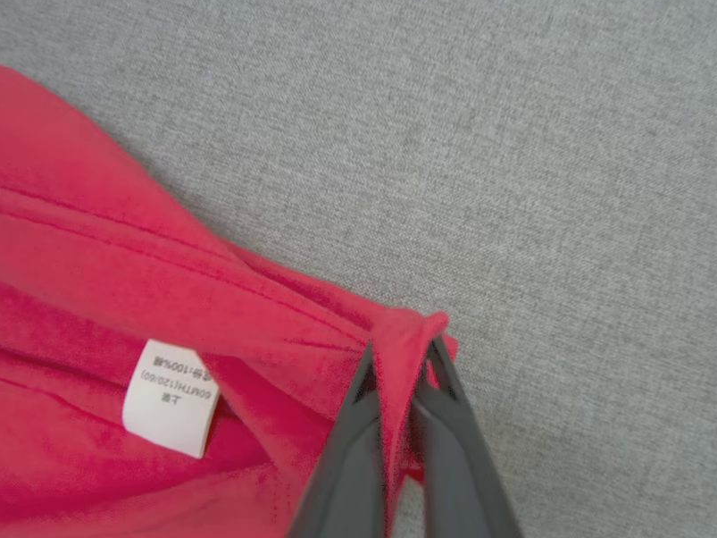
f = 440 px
Verify: width of the white label at (173, 390) > 50 millimetres? Reply YES or NO.
=> NO
Looking at this photo, what's the depth of the red garment at (19, 260)?
=> 119 millimetres
Straight-line distance, the white label at (173, 390) to the red garment at (19, 260)?
=> 56 millimetres
